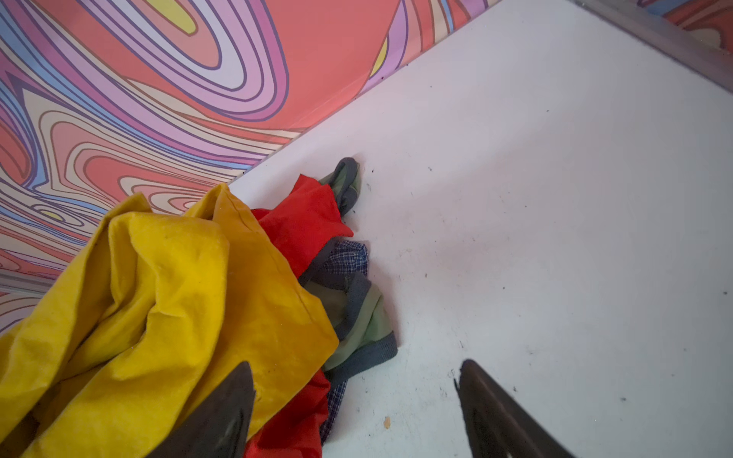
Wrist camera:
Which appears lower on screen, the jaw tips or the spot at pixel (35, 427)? The spot at pixel (35, 427) is lower in the photo.
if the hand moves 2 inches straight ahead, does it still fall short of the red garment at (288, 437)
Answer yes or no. No
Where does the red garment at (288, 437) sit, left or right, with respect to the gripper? I'm going with left.
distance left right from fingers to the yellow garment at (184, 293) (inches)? Close to 4.1 inches left.
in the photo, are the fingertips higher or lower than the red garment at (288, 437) The fingertips are higher in the photo.
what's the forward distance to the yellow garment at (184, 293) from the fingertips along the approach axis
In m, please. 0.067 meters from the fingertips.
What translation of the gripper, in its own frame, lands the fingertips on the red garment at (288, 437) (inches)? It's 1.7 inches left, 4.6 inches down and 1.5 inches forward.
